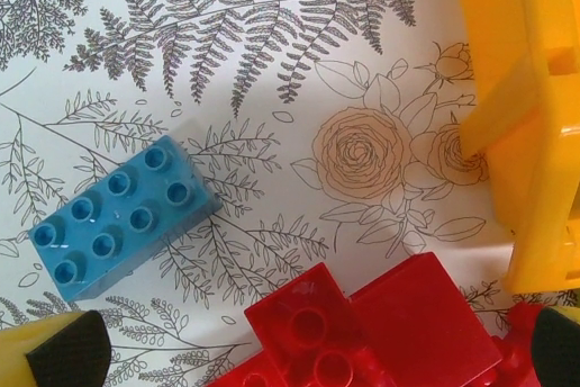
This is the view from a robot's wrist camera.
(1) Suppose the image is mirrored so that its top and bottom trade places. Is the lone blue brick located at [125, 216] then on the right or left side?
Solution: left
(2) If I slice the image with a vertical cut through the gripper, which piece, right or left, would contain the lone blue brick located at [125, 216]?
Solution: left
